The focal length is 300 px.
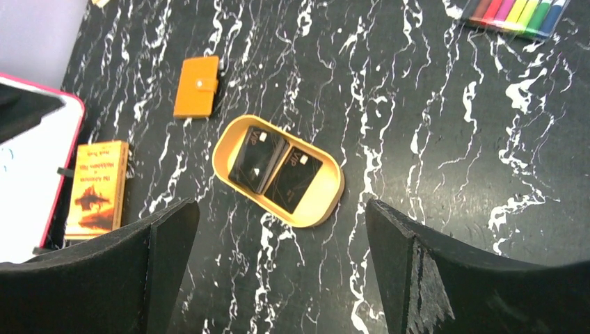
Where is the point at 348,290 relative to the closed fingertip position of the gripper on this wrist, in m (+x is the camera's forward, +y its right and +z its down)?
(0.231, 0.074, 0.135)

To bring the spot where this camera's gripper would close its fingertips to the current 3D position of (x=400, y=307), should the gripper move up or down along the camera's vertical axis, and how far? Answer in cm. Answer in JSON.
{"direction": "down", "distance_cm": 2.9}

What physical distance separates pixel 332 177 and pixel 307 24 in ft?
0.835

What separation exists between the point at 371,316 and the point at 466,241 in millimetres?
144

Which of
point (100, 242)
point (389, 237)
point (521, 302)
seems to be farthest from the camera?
point (389, 237)

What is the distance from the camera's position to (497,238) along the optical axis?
337mm

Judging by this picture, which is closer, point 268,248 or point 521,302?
point 521,302

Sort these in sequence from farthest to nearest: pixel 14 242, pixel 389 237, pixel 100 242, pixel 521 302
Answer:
pixel 14 242, pixel 389 237, pixel 100 242, pixel 521 302

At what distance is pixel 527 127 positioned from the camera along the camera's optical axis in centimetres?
34.7

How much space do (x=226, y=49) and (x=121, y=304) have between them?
0.514 m

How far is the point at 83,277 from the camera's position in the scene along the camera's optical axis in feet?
0.223

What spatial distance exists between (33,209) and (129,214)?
0.631 ft

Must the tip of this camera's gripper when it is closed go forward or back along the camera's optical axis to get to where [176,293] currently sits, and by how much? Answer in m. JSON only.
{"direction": "back", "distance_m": 0.028}

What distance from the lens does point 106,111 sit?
1.976 ft

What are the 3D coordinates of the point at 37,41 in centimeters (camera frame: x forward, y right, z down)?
(67.2, -58.0, -29.0)

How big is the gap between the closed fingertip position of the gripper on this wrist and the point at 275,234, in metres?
0.290

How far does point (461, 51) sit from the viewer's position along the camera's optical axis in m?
0.389

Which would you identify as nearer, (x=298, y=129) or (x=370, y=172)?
(x=370, y=172)

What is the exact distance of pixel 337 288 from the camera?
38.5 cm

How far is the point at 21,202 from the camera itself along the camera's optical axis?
1.776 feet

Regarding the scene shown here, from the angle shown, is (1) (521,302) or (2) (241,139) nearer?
(1) (521,302)

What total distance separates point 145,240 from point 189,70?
0.489 meters

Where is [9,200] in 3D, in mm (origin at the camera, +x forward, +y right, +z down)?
(534, -512, 55)

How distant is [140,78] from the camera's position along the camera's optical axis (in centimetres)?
58.7

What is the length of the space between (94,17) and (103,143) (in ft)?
1.105

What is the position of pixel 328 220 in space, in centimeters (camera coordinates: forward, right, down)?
(40.6, 4.5, 6.8)

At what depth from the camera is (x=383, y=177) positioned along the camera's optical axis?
0.393 m
